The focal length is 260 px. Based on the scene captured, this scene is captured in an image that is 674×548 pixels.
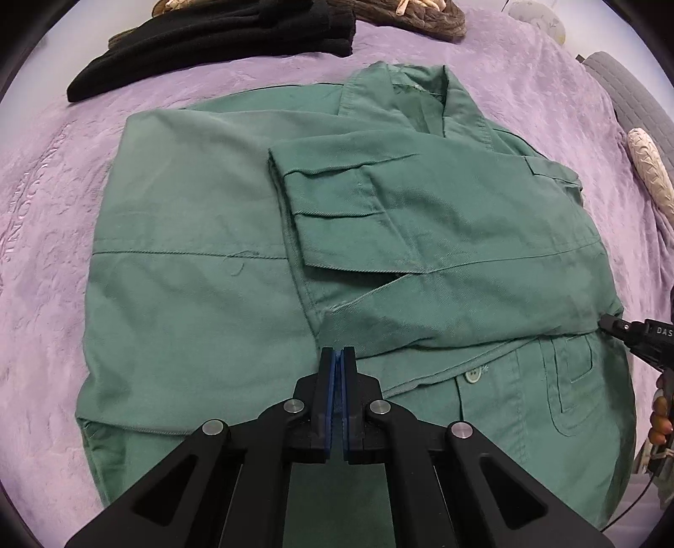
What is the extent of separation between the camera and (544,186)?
206mm

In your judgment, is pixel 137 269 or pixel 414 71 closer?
pixel 137 269

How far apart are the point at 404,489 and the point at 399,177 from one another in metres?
0.167

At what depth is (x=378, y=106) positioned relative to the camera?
0.175 m

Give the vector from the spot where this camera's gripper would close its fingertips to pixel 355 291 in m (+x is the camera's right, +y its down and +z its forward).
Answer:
(0.009, -0.033, 0.006)

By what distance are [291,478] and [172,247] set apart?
136mm

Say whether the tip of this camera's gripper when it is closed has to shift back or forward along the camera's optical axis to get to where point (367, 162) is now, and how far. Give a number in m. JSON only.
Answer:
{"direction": "forward", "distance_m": 0.027}

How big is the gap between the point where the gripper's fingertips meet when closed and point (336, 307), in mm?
25

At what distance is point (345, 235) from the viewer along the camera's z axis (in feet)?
0.460

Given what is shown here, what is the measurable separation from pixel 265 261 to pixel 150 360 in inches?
3.21

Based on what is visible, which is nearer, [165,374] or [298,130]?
[165,374]

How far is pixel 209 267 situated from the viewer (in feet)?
0.406

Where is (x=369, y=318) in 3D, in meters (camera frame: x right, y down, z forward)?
(0.015, 0.015, 0.125)

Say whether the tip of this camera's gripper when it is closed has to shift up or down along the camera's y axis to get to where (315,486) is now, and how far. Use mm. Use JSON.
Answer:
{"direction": "down", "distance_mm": 64}

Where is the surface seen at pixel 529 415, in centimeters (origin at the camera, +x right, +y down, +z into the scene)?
(13.6, 9.2, 13.2)

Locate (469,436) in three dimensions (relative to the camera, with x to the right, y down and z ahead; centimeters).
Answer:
(3.6, 4.1, 5.6)

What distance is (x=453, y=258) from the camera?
5.68 inches

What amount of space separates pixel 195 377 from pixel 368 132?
0.611ft

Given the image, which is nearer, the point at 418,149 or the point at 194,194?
the point at 194,194

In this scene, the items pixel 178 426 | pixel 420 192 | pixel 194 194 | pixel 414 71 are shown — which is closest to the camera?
pixel 178 426

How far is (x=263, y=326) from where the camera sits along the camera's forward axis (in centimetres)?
12.1

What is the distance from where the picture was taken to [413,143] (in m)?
0.170

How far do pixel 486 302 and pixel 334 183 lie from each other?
4.67 inches

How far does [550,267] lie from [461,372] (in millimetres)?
134

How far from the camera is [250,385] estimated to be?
0.111 metres

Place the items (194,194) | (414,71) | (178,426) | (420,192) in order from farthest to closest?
(414,71) → (420,192) → (194,194) → (178,426)

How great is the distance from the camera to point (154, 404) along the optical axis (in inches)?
3.79
